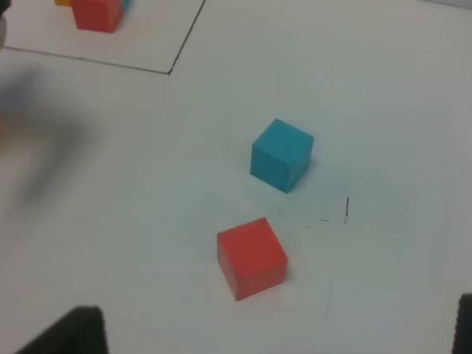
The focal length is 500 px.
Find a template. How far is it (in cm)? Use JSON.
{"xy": [151, 49], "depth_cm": 54.4}
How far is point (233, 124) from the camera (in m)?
0.485
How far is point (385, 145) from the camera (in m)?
0.485
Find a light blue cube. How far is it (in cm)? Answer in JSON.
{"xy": [281, 155], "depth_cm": 41.3}
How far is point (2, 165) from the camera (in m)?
0.432
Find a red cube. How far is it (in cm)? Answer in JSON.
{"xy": [251, 257], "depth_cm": 35.3}
